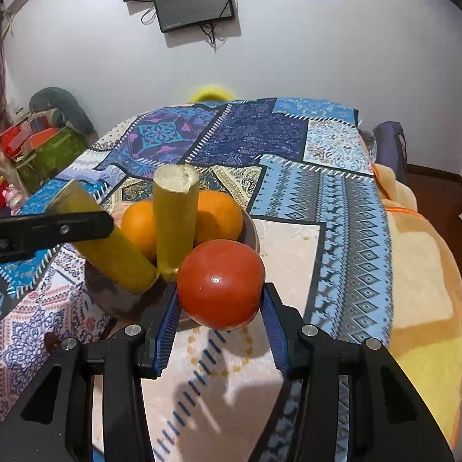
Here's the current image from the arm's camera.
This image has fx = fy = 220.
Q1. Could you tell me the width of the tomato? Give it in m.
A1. around 0.044 m

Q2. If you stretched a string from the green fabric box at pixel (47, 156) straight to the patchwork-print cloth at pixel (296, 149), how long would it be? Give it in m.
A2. around 1.469 m

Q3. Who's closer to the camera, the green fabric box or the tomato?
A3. the tomato

